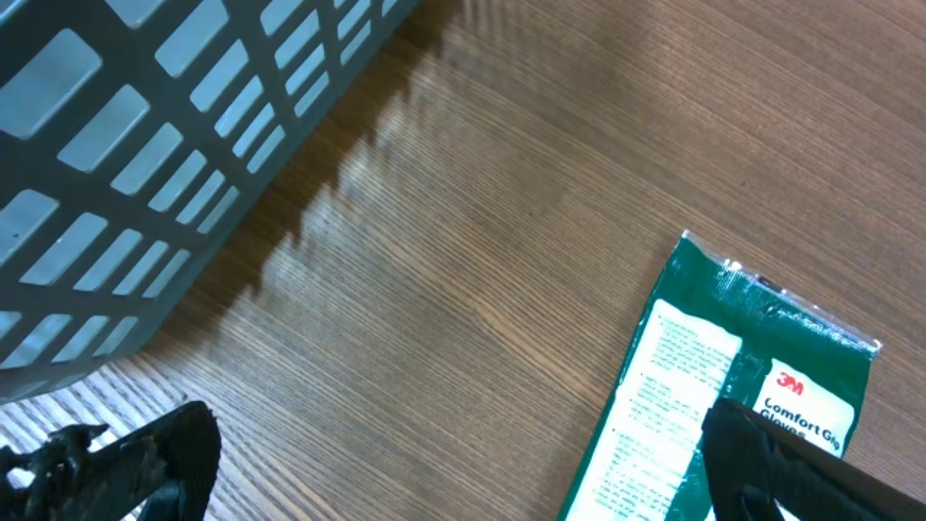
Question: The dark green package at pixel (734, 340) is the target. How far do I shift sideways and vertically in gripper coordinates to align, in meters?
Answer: 0.154 to the right and 0.085 down

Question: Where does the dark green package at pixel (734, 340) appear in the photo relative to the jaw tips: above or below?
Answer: above

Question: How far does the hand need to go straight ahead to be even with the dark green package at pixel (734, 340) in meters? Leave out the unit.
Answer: 0.149

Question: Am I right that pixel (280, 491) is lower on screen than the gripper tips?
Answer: yes

